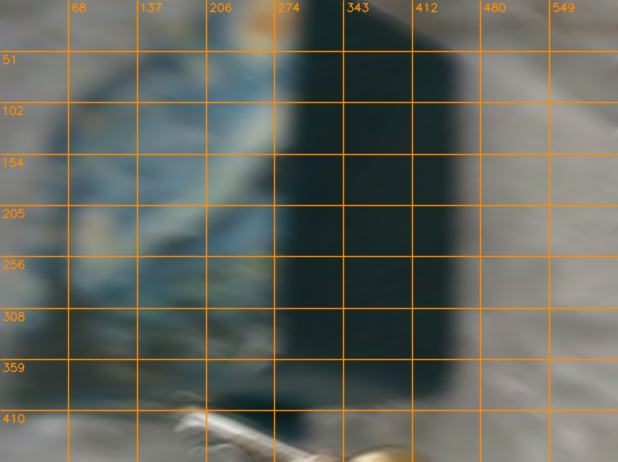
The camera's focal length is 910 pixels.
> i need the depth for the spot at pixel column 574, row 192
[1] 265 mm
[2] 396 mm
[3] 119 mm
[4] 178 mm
[1] 265 mm
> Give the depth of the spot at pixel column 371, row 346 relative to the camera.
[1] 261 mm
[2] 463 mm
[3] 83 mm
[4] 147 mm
[1] 261 mm
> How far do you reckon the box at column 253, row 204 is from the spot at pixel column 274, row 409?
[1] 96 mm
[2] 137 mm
[1] 96 mm
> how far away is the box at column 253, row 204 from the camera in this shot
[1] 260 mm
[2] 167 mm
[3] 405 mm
[1] 260 mm
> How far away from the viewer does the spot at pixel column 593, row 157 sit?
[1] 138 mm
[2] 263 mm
[2] 263 mm
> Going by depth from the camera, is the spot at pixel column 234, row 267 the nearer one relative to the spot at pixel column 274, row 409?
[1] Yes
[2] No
[1] Yes
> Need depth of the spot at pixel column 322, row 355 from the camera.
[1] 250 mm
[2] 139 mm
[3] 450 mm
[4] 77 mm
[1] 250 mm
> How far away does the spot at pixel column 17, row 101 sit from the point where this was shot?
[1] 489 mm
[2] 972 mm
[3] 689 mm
[3] 689 mm
